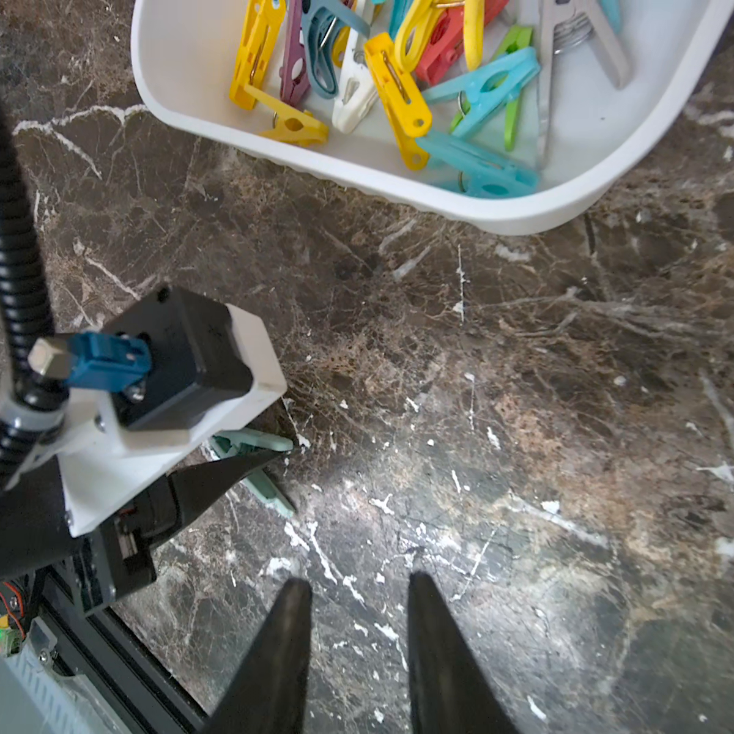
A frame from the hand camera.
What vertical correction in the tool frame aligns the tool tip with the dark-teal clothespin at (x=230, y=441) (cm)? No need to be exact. The up/down offset of the dark-teal clothespin at (x=230, y=441) from the tool axis, in gripper coordinates, is 6 cm down.
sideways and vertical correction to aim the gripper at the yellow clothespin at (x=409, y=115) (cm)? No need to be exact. 2 cm to the right and 10 cm up, then it's aligned.
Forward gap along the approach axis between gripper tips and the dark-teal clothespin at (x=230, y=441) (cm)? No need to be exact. The dark-teal clothespin at (x=230, y=441) is 14 cm ahead.
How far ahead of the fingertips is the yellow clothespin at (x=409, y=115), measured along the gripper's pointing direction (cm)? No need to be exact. Approx. 14 cm.
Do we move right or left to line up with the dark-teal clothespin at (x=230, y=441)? Left, I think.
